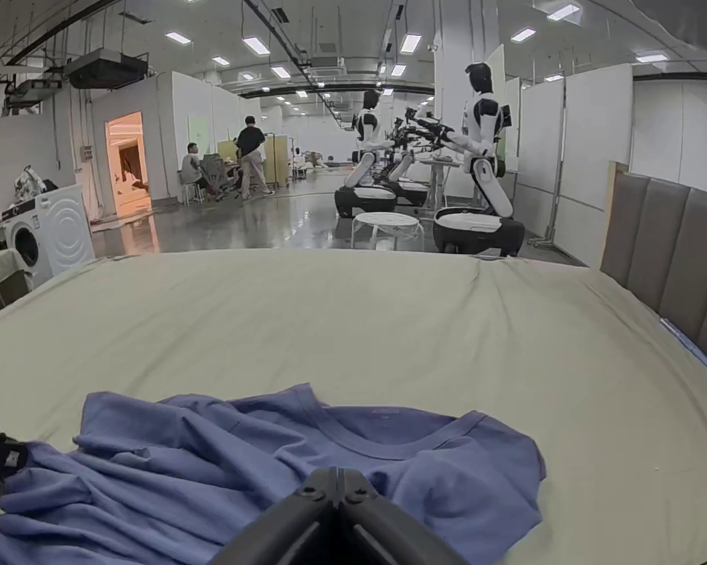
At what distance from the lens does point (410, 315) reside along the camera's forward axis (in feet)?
1.877

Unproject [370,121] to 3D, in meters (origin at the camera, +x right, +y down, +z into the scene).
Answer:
(0.212, -1.865, 3.485)

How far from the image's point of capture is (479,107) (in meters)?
2.044

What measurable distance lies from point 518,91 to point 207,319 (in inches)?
178.89

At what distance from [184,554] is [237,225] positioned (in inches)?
161.98

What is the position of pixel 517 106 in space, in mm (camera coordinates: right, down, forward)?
(2104, -2351, 3526)

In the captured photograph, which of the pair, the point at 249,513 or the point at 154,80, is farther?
the point at 154,80

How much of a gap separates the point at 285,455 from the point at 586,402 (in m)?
0.392

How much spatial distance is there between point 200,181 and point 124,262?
6.049 meters

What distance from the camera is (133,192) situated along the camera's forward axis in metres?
6.432

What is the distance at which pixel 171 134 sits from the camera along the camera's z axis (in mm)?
5940

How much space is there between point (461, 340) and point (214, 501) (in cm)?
41.7

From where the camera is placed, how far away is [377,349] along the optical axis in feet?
1.529

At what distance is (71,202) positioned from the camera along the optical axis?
80.05 inches

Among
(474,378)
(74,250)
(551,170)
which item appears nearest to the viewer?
(474,378)

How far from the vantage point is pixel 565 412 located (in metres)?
0.332

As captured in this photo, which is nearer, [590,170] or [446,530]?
[446,530]

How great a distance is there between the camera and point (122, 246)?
3.444 metres

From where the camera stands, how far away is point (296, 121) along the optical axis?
23.014ft

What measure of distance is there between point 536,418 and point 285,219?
13.352 ft

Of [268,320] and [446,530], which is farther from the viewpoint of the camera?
[268,320]

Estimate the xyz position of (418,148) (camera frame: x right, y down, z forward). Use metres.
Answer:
(0.975, -2.029, 4.613)

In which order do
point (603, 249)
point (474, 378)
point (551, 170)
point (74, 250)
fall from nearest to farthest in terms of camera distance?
point (474, 378)
point (603, 249)
point (74, 250)
point (551, 170)
